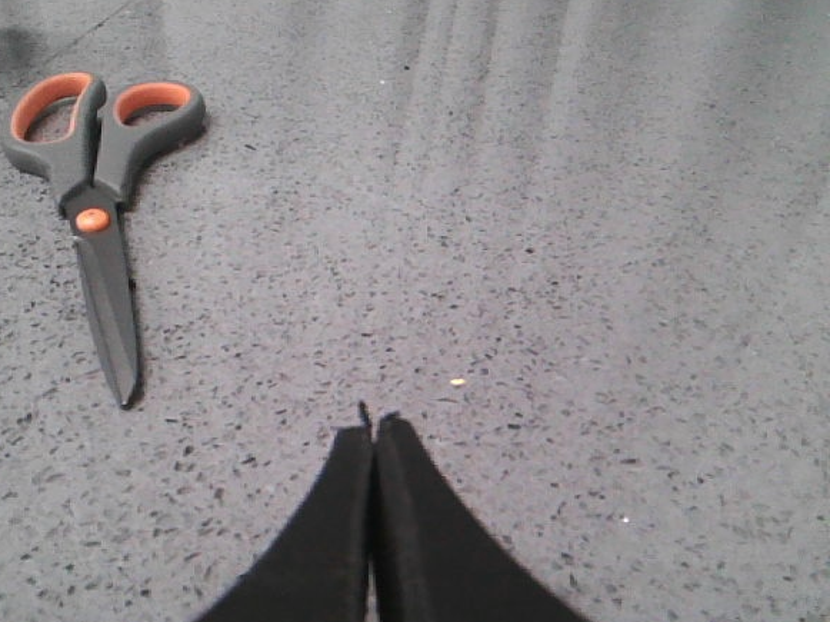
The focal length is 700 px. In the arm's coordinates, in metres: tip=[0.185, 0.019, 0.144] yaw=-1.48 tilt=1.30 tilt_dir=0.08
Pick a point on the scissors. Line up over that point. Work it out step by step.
Scissors: at (92, 165)
Where the gripper would land: (382, 596)
Gap right in the picture: about -0.103 m
Gap up in the picture: about 0.165 m
Picture right, in the arm's axes = (cos(yaw), sin(yaw)) = (cos(-1.48), sin(-1.48)) = (0.091, -0.996)
Picture up, in the arm's axes = (-sin(yaw), cos(yaw)) = (0.996, 0.091)
Move = gap right * picture right + gap up * picture up = -0.103 * (0.091, -0.996) + 0.165 * (0.996, 0.091) = (0.155, 0.118) m
New position = tip + move = (0.185, 0.019) + (0.155, 0.118) = (0.340, 0.137) m
Distance to move = sqrt(0.155^2 + 0.118^2) = 0.195 m
Lined up already (within 0.02 m)? 0.195 >= 0.02, so no
